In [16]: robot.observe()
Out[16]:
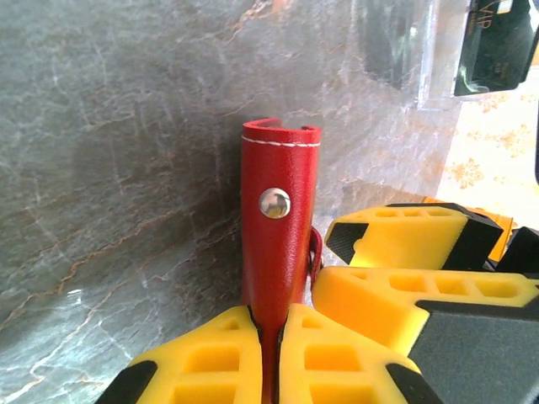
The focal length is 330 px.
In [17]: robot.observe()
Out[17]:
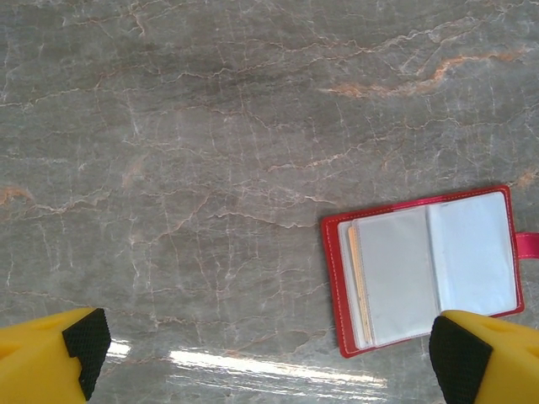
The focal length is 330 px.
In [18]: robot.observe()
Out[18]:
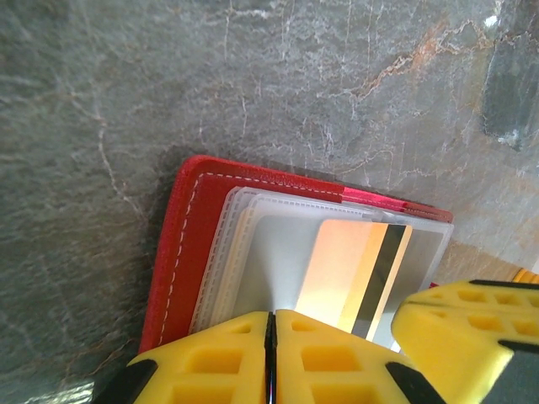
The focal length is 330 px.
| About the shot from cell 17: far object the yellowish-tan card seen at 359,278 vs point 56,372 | the yellowish-tan card seen at 359,278 |
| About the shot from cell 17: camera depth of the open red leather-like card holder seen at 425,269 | 0.247 m |
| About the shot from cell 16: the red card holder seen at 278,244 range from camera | 0.074 m |
